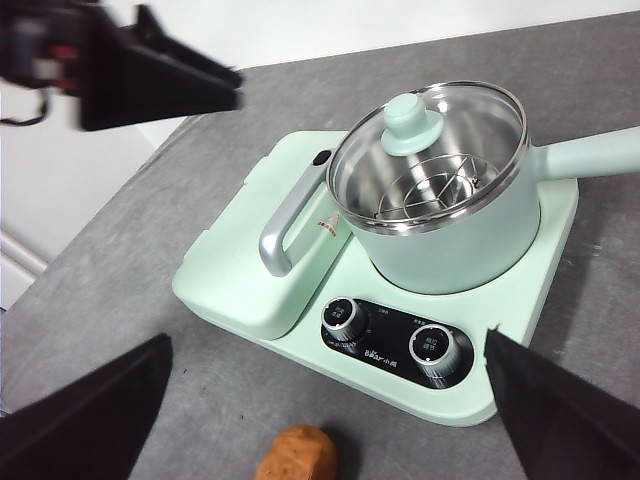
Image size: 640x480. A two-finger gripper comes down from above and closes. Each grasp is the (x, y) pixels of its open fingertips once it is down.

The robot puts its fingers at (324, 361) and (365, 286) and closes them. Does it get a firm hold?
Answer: No

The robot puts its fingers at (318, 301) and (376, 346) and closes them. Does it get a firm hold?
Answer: Yes

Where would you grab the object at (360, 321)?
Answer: [[315, 306], [381, 340]]

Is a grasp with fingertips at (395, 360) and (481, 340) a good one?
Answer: Yes

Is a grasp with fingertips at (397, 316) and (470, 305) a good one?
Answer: No

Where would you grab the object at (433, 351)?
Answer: [[396, 370], [480, 333]]

